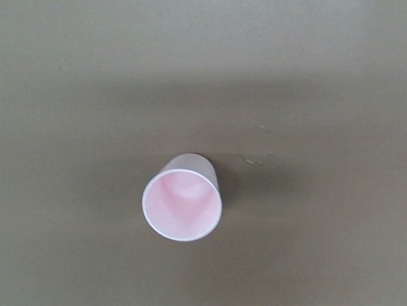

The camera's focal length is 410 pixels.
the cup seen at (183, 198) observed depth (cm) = 47
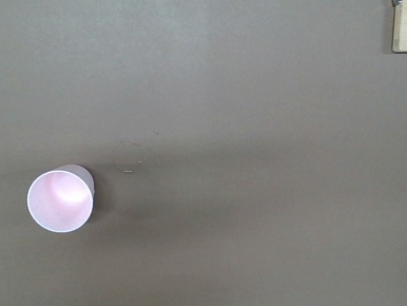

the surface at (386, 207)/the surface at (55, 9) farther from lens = surface at (386, 207)
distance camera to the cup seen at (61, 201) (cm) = 54
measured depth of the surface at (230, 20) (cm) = 54
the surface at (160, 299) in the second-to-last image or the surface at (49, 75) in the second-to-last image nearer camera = surface at (49, 75) in the second-to-last image
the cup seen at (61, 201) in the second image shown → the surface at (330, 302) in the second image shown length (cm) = 43
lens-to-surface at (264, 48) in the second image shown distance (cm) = 55
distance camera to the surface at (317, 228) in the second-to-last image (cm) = 49
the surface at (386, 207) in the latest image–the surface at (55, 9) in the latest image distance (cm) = 54
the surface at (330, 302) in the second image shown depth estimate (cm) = 63
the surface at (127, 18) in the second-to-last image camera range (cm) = 43
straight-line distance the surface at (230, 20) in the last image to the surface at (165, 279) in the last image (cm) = 37
